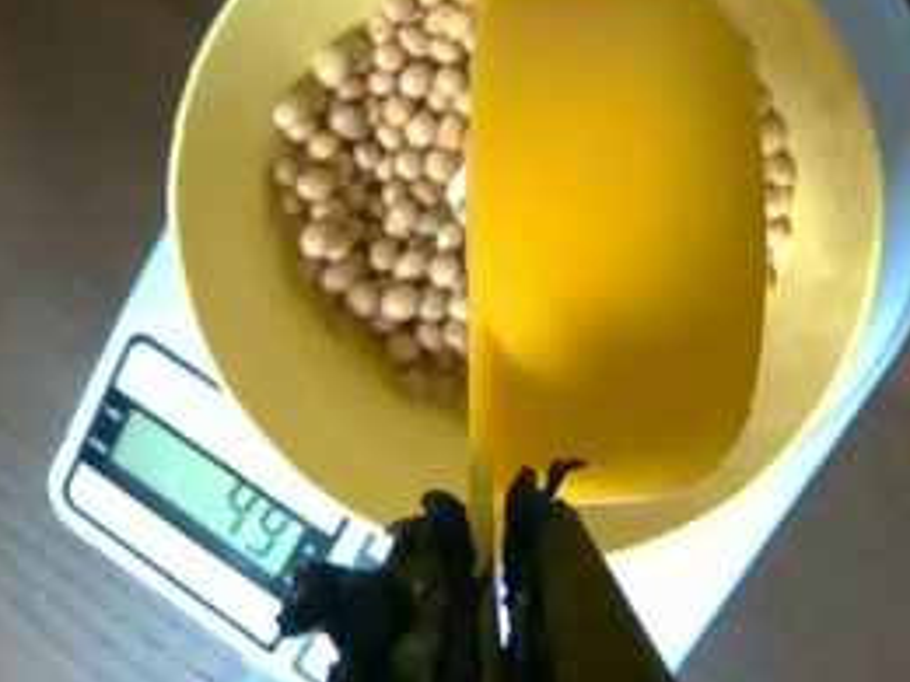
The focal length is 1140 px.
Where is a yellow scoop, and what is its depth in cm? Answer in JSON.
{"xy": [617, 99], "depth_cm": 11.7}
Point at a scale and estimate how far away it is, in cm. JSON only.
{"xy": [173, 484], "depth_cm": 28.0}
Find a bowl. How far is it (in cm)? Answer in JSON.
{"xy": [369, 442], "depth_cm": 21.1}
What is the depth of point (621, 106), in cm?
11.6
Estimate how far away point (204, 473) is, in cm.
27.6
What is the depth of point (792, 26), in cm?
17.9
